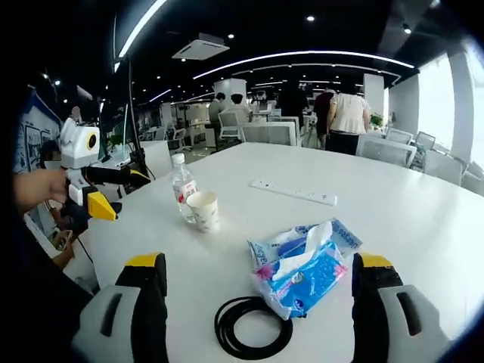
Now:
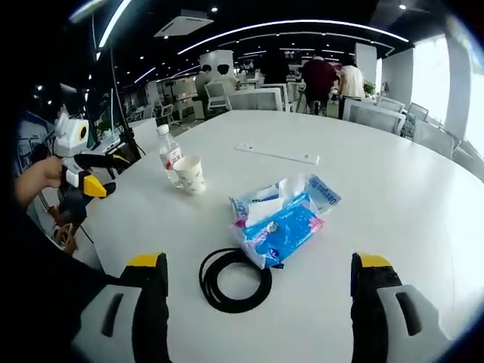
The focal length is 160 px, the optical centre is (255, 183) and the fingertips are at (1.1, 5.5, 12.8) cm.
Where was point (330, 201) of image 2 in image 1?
[351, 246]
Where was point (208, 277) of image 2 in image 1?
[223, 324]
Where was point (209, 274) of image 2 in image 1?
[224, 322]
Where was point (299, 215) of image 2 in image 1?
[323, 264]
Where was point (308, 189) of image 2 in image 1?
[333, 236]
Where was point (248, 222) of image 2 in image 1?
[275, 276]
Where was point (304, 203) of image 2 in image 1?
[329, 252]
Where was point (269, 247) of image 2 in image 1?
[294, 299]
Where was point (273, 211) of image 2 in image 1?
[301, 263]
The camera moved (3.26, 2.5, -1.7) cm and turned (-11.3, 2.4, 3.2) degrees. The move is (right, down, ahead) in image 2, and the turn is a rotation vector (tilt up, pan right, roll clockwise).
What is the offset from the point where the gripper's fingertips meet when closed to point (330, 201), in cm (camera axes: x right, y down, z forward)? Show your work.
Match in image 1: (351, 246)
Lens distortion: too large to triangulate
Estimated depth: about 31.3 cm
Right of the camera: about 15.8 cm
Down from the camera: about 3.8 cm
From the fingertips = (right, down, depth) - fingertips = (15.8, 3.8, 31.3) - (1.1, 5.5, 12.8) = (14.7, -1.7, 18.5) cm
Would the fingertips close on that exact spot? no
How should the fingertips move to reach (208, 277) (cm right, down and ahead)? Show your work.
Match in image 1: (223, 324)
Lens distortion: too large to triangulate
Estimated depth: about 22.0 cm
Right of the camera: about -7.7 cm
Down from the camera: about 15.3 cm
From the fingertips = (right, down, depth) - fingertips = (-7.7, 15.3, 22.0) - (1.1, 5.5, 12.8) = (-8.8, 9.8, 9.2) cm
Would the fingertips close on that exact spot? no
